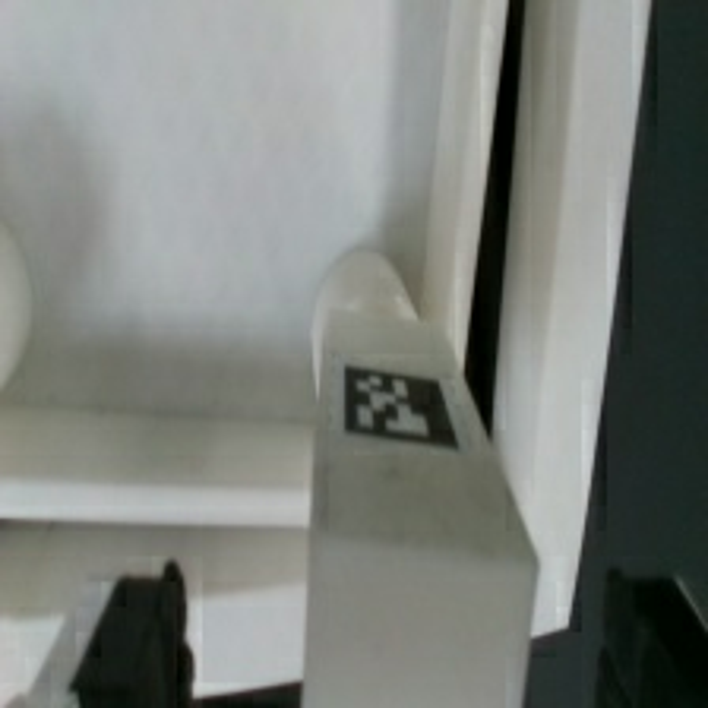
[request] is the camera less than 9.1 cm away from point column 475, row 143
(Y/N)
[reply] N
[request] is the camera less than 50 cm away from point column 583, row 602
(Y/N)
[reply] Y
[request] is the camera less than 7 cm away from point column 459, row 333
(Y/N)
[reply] N
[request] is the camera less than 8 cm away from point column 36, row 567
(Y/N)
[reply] N
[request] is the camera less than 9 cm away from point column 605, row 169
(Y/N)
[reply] N
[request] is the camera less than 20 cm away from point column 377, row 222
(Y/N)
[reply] Y
